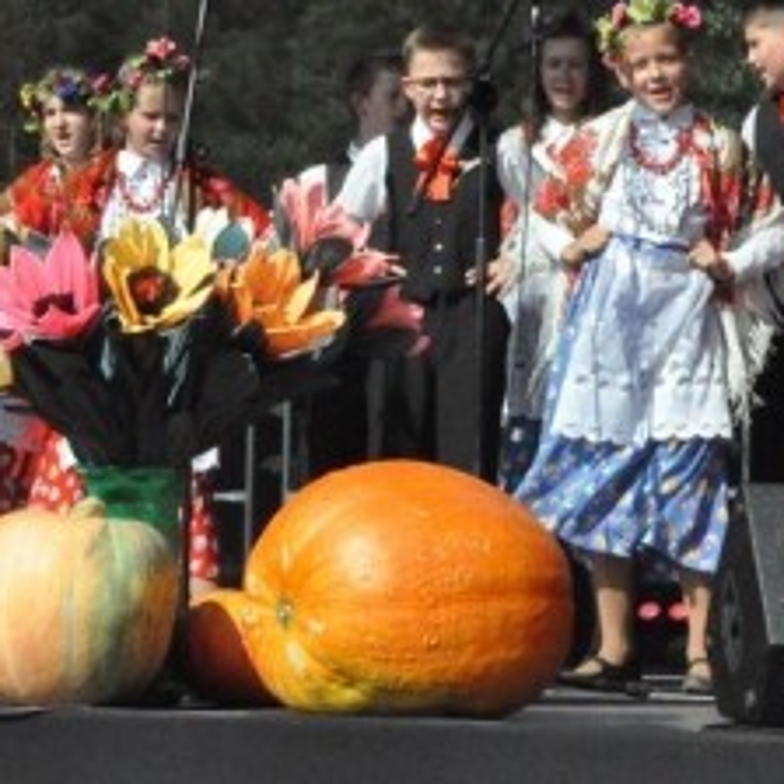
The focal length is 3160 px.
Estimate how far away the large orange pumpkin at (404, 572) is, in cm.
363.7
